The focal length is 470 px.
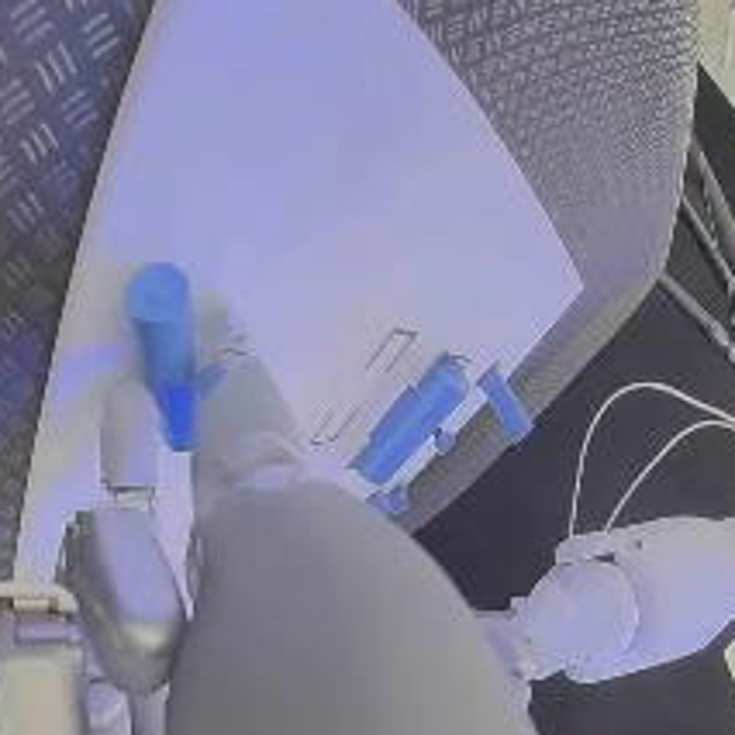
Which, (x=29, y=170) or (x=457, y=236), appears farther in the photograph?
(x=457, y=236)

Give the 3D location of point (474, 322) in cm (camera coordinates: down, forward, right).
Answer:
(-2.1, 26.9, 6.0)

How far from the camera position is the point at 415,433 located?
8.85 inches

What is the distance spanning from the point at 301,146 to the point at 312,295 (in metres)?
0.046

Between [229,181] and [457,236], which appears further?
[457,236]

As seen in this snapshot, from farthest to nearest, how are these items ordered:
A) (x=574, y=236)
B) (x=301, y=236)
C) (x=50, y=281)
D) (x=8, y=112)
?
(x=574, y=236) → (x=301, y=236) → (x=50, y=281) → (x=8, y=112)

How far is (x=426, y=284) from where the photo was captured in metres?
0.202

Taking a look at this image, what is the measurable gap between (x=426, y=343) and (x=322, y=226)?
10.2 cm

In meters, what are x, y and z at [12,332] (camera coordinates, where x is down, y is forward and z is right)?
(-0.011, 0.085, -0.077)

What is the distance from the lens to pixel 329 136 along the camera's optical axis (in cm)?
11.8

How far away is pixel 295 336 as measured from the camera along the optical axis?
158 millimetres

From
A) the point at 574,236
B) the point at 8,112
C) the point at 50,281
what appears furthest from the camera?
the point at 574,236

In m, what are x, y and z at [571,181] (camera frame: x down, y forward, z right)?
(-0.083, 0.250, 0.111)

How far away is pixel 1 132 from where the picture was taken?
0.205 ft

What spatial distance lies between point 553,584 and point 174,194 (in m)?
0.417

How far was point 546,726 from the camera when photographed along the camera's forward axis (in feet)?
3.268

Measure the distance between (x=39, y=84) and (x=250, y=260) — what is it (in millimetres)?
66

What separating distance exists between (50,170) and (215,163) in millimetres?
36

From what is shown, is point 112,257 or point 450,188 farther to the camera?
point 450,188

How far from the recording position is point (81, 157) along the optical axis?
0.254ft

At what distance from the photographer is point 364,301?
176 millimetres

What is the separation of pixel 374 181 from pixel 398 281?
0.050 metres

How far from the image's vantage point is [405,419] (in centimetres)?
22.0
